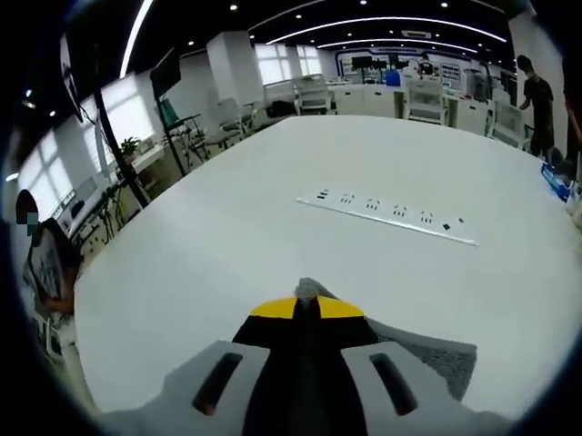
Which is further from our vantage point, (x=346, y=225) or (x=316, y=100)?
(x=316, y=100)

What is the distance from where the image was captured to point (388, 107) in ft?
6.204

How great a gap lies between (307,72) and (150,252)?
6.716 meters

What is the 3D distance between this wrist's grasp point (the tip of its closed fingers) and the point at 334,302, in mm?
26

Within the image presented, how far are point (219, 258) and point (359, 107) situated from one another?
248.8 cm

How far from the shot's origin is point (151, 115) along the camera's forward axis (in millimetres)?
2687

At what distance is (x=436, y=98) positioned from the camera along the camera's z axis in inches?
57.65

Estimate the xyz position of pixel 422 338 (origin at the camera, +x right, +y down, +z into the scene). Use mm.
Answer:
(117, 120, 126)

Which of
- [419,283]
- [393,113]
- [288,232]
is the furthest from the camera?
[393,113]

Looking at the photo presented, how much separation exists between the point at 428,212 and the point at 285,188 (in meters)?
0.262

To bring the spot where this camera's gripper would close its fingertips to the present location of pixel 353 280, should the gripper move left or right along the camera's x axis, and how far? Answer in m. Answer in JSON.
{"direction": "right", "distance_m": 0.048}

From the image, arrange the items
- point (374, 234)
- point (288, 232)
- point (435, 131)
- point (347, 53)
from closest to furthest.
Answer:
point (374, 234), point (288, 232), point (435, 131), point (347, 53)

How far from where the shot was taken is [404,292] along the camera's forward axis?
170 millimetres

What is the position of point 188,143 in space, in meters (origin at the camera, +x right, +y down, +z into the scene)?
(-1.278, -0.809, 1.835)

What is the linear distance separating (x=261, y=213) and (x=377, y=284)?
21.8 centimetres

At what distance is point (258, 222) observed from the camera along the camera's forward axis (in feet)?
0.996

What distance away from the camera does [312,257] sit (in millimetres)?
233

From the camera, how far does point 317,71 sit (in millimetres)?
5189

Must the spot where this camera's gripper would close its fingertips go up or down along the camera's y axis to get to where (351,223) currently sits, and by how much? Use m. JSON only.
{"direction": "up", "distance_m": 0.040}

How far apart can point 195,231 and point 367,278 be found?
0.300 metres

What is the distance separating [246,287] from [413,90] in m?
2.503

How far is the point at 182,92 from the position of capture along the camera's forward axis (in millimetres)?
2995

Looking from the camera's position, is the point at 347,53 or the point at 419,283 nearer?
the point at 419,283

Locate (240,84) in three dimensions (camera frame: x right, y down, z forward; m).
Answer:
(-1.249, -2.729, 3.234)

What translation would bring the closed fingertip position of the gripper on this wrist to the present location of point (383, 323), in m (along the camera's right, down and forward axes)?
(0.070, 0.052, 0.023)

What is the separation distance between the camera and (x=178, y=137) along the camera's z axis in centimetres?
167.3

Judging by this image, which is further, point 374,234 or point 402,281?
point 374,234
